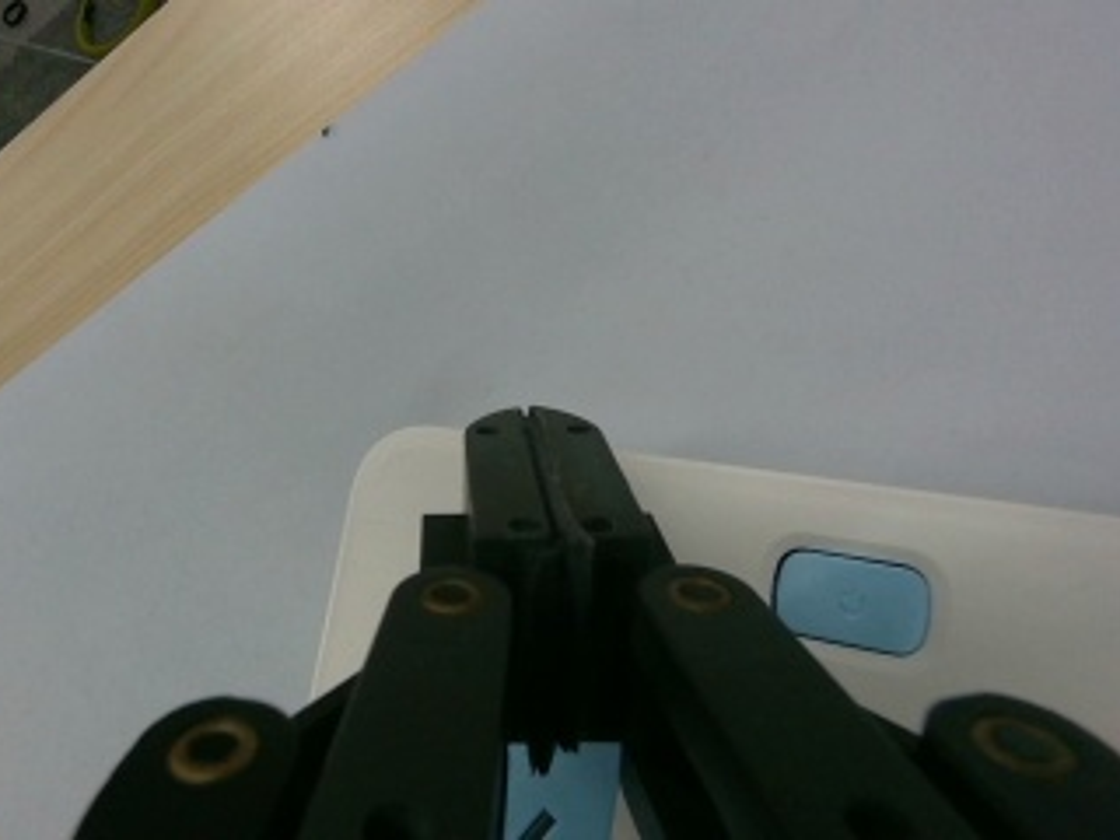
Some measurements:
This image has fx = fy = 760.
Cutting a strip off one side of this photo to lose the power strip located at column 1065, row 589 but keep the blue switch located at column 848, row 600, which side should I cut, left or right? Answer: Right
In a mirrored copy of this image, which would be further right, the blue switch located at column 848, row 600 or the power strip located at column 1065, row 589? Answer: The blue switch
